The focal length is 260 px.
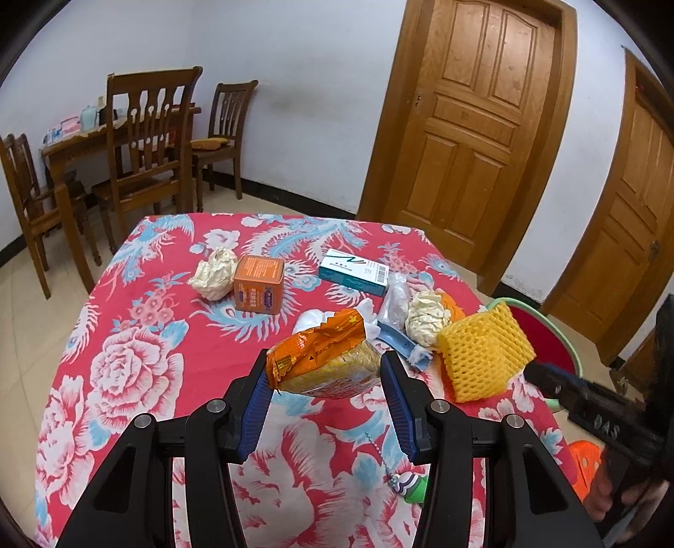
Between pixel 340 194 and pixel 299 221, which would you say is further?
pixel 340 194

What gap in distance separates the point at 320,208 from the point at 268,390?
1705 mm

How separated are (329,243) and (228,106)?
1.784 metres

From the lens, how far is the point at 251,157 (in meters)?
1.717

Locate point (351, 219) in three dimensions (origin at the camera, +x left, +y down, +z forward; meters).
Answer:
(-0.135, -0.448, 1.639)

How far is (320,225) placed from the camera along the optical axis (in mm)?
466

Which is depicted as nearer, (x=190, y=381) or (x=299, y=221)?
(x=190, y=381)

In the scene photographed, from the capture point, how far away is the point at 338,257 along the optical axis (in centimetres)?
35.3

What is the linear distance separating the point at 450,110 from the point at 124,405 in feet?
5.790

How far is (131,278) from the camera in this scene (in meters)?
0.270

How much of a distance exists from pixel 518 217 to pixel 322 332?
4.891 ft

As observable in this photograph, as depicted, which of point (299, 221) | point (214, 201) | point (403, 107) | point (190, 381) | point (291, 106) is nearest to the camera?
point (190, 381)

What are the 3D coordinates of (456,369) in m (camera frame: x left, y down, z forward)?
(-0.122, 0.078, 0.224)

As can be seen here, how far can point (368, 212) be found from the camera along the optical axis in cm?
154.7

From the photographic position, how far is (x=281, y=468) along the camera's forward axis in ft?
0.518

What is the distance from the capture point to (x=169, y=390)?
183 mm

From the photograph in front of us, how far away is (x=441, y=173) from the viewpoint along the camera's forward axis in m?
1.394

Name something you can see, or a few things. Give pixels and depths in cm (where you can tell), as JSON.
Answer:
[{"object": "orange snack packet", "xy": [320, 358], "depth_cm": 10.0}, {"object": "net", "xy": [485, 354]}, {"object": "orange box", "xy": [258, 285], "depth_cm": 25.1}, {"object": "chain", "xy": [411, 485]}, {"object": "floral tablecloth", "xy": [139, 371], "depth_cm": 18.6}]
